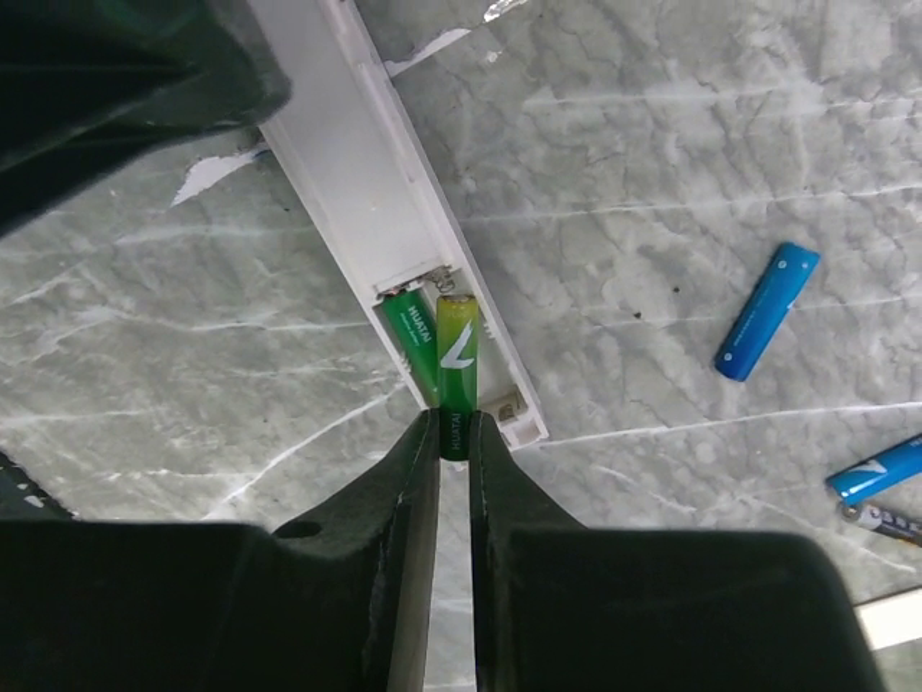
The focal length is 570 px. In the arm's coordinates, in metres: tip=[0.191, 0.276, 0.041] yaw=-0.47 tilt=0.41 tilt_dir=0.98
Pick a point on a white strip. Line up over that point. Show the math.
White strip: pixel (891, 620)
Spot straight below the gripper: (451, 413)
Offset right in the picture ≈ 0.024 m
Offset up in the picture ≈ 0.057 m (measured parallel to the ground, though from here the point appears below the landing spot)
Picture right, in the arm's axes = (cos(yaw), sin(yaw)) = (cos(-0.47), sin(-0.47)) = (0.892, -0.453)
Picture up, in the arm's axes = (-sin(yaw), cos(yaw)) = (0.453, 0.892)
Move = offset right × picture right + offset up × picture up = 0.024 × (0.892, -0.453) + 0.057 × (0.453, 0.892) = (0.047, 0.040) m
New position = tip + move = (0.191, 0.276) + (0.047, 0.040) = (0.238, 0.316) m
Distance to move = √(0.047² + 0.040²) = 0.062 m
Lined up before moving (within 0.02 m)? 0.062 ≥ 0.02, so no
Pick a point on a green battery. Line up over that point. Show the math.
Green battery: pixel (455, 310)
Spot straight below the gripper: (451, 413)
Offset right in the picture ≈ 0.002 m
Offset up in the picture ≈ 0.029 m
Picture right, in the arm's axes = (cos(yaw), sin(yaw)) = (cos(-0.47), sin(-0.47)) = (0.892, -0.453)
Picture up, in the arm's axes = (-sin(yaw), cos(yaw)) = (0.453, 0.892)
Move = offset right × picture right + offset up × picture up = 0.002 × (0.892, -0.453) + 0.029 × (0.453, 0.892) = (0.015, 0.025) m
New position = tip + move = (0.191, 0.276) + (0.015, 0.025) = (0.206, 0.301) m
Distance to move = √(0.015² + 0.025²) = 0.029 m
Lined up before moving (within 0.02 m)? 0.029 ≥ 0.02, so no
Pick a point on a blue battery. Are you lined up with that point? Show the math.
Blue battery: pixel (793, 265)
Spot straight below the gripper: (451, 413)
Offset right in the picture ≈ 0.096 m
Offset up in the picture ≈ 0.031 m
Picture right, in the arm's axes = (cos(yaw), sin(yaw)) = (cos(-0.47), sin(-0.47)) = (0.892, -0.453)
Picture up, in the arm's axes = (-sin(yaw), cos(yaw)) = (0.453, 0.892)
Move = offset right × picture right + offset up × picture up = 0.096 × (0.892, -0.453) + 0.031 × (0.453, 0.892) = (0.100, -0.016) m
New position = tip + move = (0.191, 0.276) + (0.100, -0.016) = (0.291, 0.260) m
Distance to move = √(0.100² + (-0.016)²) = 0.101 m
Lined up (within 0.02 m)? 0.101 ≥ 0.02, so no
